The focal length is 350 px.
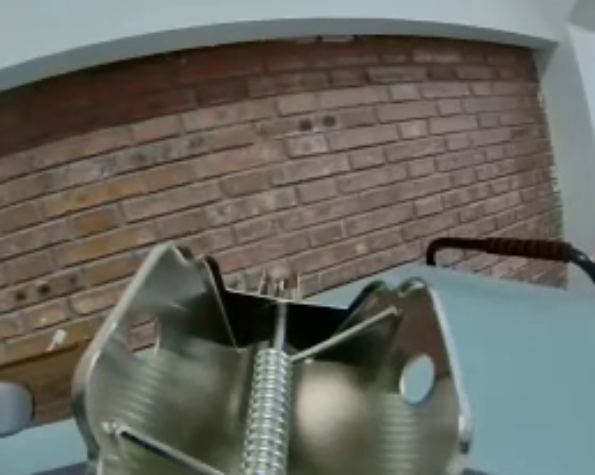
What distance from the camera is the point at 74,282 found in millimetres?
652

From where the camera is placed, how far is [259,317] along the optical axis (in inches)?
4.30

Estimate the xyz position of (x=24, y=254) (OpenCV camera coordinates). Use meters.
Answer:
(-0.583, 0.028, 0.608)

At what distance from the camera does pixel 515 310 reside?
1.734ft

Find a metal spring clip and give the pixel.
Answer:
[268, 434]

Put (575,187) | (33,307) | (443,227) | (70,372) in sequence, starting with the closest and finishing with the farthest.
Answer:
(70,372) → (33,307) → (443,227) → (575,187)

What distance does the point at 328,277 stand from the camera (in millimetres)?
876

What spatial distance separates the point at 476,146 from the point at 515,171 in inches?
8.70

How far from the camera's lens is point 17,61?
48.3 cm

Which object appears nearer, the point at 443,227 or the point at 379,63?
the point at 379,63

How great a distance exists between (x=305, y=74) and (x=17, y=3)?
25.92 inches

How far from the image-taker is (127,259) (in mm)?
696

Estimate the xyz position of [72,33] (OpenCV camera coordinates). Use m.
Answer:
(-0.406, -0.393, 0.520)

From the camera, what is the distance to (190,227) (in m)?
0.747

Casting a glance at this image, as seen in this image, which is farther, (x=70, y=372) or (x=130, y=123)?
(x=130, y=123)

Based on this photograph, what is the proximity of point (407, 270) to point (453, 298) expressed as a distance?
0.257 metres

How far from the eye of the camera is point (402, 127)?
37.47 inches

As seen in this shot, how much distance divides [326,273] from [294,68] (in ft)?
1.714
